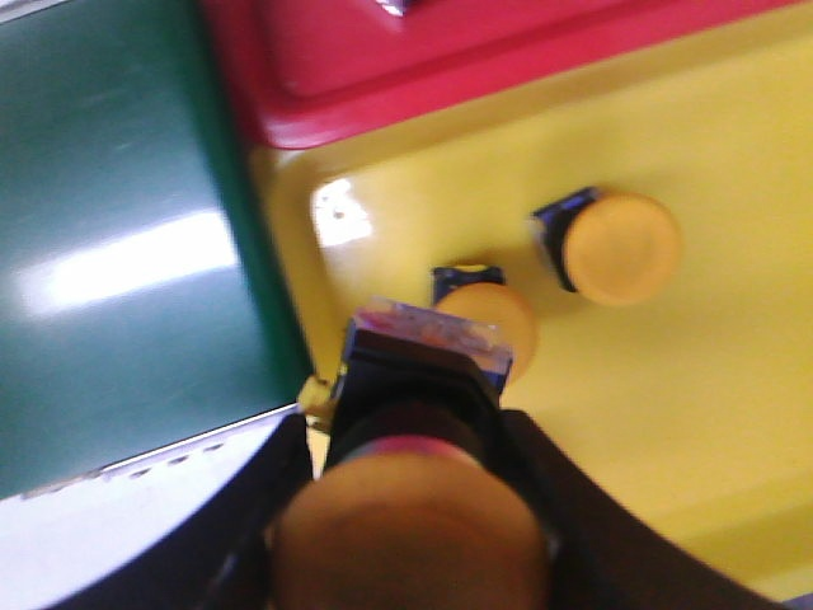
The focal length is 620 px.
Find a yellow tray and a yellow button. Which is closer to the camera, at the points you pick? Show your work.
Yellow tray: pixel (676, 394), depth ≈ 29.2 cm
Yellow button: pixel (623, 250), depth ≈ 20.8 cm
Compare the depths: 20.8 < 29.2
Closer to the camera: yellow button
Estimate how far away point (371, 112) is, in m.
0.24
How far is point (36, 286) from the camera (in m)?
0.21
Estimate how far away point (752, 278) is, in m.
0.28
